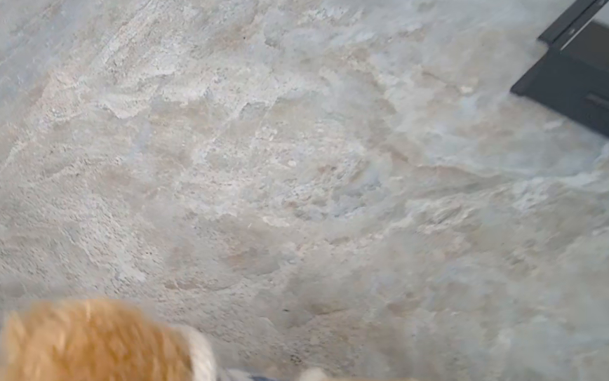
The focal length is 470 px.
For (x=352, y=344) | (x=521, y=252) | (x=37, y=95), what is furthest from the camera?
(x=37, y=95)

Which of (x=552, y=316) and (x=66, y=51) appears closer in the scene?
(x=552, y=316)

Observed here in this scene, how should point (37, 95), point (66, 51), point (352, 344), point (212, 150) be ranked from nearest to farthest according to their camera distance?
point (352, 344) < point (212, 150) < point (37, 95) < point (66, 51)

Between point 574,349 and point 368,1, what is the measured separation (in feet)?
0.899

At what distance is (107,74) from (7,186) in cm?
12.2

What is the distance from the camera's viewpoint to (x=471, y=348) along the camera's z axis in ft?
0.910

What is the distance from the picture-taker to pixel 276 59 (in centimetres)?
39.9

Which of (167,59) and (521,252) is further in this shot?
(167,59)

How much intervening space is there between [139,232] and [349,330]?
0.482 ft

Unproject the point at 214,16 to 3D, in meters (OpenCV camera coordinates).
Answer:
(-0.080, -0.132, 0.427)

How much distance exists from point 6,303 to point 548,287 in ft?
1.059

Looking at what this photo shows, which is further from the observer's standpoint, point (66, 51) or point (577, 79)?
point (66, 51)

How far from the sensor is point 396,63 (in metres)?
0.395

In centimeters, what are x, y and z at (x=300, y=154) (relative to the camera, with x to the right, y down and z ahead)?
(-0.7, -2.0, 34.8)

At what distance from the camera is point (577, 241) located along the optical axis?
0.318 meters

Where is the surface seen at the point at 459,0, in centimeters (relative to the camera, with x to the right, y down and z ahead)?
(10.1, -12.2, 43.1)

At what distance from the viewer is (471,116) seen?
0.368 m

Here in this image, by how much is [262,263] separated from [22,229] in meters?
0.174

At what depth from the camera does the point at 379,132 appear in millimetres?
359

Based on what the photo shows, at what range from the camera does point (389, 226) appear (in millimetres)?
318

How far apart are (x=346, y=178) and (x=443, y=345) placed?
0.115 metres

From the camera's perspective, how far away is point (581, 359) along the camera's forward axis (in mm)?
279

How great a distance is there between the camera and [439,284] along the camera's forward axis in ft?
0.976
